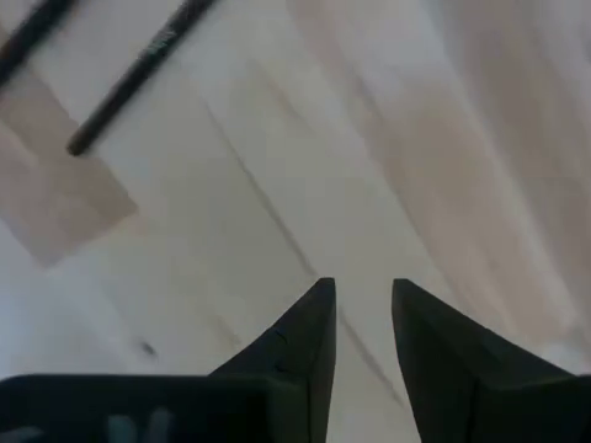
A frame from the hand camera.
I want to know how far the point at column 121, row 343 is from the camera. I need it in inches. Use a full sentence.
The point at column 121, row 343 has a depth from the camera of 6.7 inches.

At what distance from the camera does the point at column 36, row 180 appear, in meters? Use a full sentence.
The point at column 36, row 180 is at a depth of 0.156 meters.

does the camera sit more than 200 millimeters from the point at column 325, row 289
No.

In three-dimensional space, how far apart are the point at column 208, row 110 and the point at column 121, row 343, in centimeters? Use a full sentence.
The distance of the point at column 208, row 110 from the point at column 121, row 343 is about 10.2 centimeters.

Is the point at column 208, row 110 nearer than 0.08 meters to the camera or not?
No.

